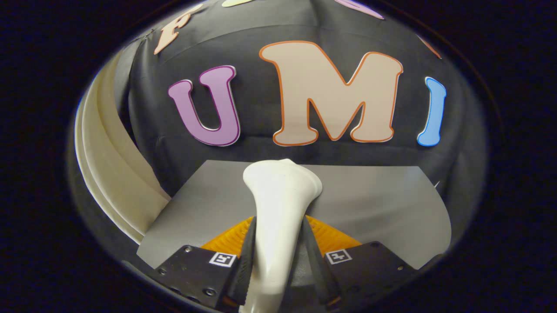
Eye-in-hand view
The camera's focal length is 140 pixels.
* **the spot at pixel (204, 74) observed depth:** 273 mm
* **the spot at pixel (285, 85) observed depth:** 285 mm
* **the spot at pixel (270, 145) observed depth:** 403 mm
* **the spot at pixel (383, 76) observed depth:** 218 mm
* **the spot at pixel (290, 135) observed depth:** 371 mm
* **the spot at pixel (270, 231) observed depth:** 122 mm
